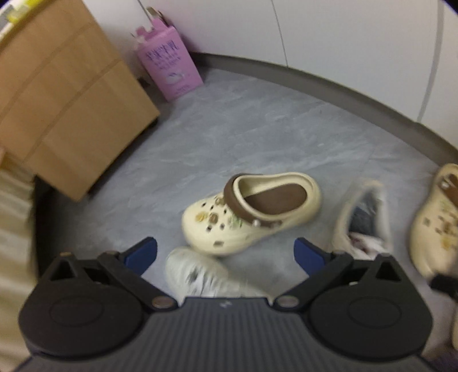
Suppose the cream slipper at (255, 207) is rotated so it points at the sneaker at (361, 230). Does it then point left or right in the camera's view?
right

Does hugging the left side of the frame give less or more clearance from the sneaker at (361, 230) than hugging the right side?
more

